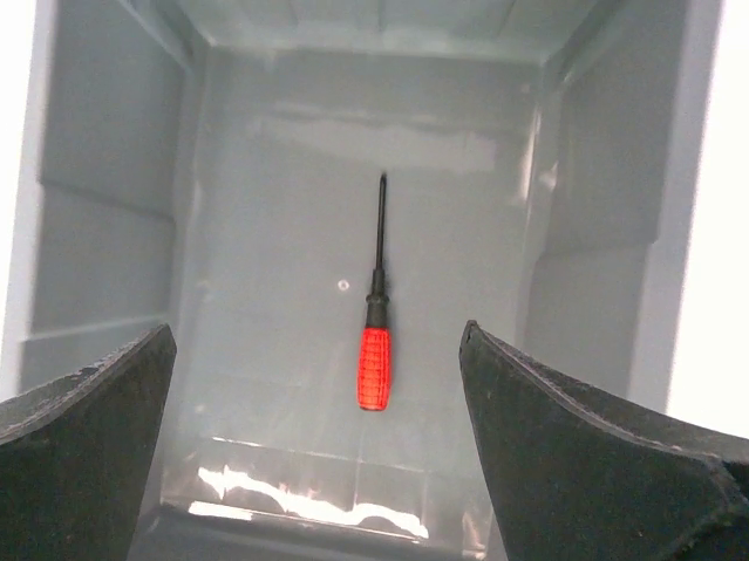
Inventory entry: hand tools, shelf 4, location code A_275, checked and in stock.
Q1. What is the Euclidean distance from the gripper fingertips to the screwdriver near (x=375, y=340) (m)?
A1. 0.207 meters

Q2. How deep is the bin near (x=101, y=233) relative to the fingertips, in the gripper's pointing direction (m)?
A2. 0.116 meters

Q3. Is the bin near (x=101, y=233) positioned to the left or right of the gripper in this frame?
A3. left

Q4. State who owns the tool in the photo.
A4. The photo can't show that.

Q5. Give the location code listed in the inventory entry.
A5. The location code is A_275.

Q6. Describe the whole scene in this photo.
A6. A screwdriver with a red and black handle lies on the floor of an otherwise empty grey plastic bin, seen from above. Two dark gripper fingers reach in from the lower left and lower right. Light reflects off the bin's shiny bottom, and bright white areas show outside its edges.

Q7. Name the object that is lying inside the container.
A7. A screwdriver

